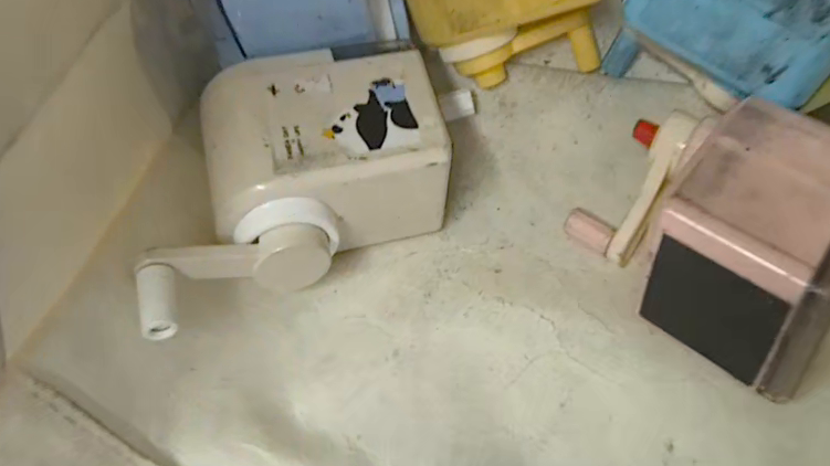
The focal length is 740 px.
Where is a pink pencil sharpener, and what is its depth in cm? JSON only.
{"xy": [770, 204], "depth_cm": 22.5}
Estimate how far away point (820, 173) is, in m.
0.230
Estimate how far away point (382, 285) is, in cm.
26.9
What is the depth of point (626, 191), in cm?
29.4
